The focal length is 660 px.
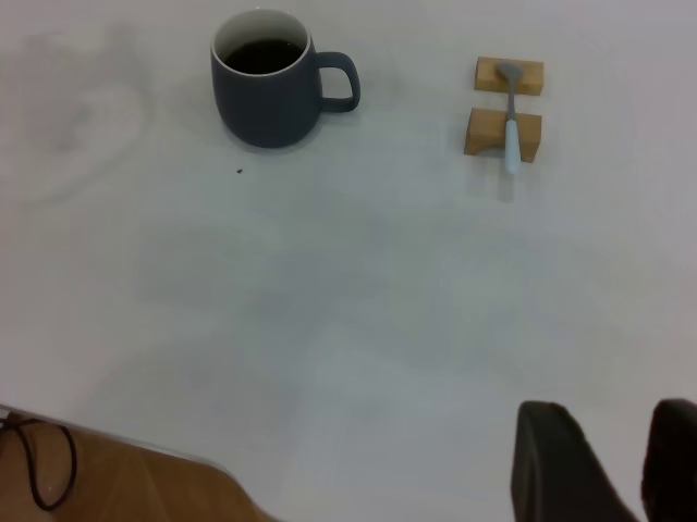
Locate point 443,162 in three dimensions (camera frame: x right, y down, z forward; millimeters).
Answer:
(89, -91, 581)

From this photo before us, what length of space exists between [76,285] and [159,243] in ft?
0.231

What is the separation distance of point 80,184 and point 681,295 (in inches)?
19.53

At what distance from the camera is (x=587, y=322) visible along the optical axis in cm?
50.5

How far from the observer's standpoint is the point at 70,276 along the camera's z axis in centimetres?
52.3

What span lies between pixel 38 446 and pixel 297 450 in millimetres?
966

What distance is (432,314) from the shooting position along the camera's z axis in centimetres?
50.8

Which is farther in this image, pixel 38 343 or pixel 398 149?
pixel 398 149

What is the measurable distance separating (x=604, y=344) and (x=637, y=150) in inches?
7.68

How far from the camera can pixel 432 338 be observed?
0.499 meters

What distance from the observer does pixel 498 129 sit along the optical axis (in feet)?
1.846

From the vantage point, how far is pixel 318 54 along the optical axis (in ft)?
1.806

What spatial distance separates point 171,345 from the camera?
496mm

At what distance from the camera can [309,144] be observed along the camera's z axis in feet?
1.937

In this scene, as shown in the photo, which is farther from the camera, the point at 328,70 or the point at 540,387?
the point at 328,70

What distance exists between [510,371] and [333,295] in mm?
144

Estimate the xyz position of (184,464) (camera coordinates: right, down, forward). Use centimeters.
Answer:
(-11.0, 13.9, 46.5)

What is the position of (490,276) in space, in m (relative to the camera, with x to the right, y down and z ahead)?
(0.117, 0.008, 0.525)

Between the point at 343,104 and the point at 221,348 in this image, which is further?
the point at 343,104

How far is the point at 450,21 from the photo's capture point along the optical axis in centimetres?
66.8

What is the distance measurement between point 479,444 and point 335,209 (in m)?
0.221
